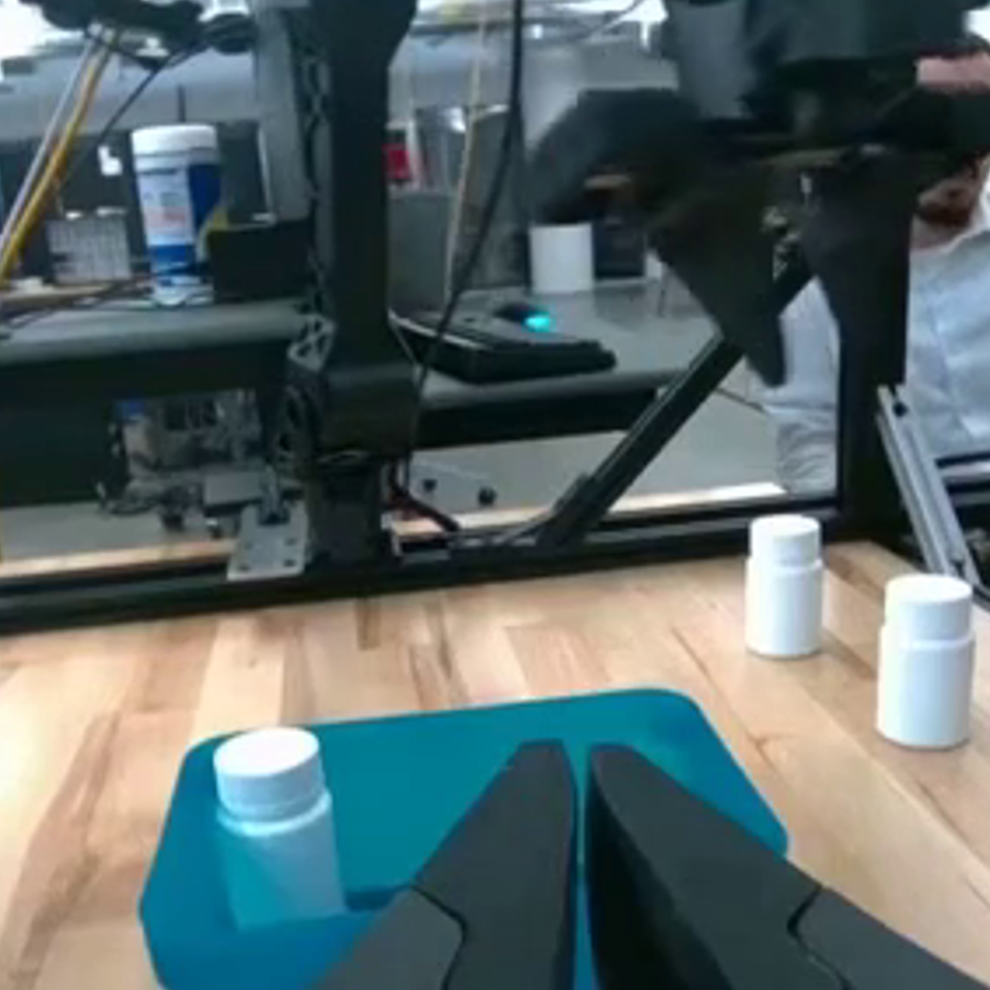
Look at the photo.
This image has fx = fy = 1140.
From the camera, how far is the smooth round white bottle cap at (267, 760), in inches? I'd say 15.3 inches.
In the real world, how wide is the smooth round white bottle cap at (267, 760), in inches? 1.4 inches
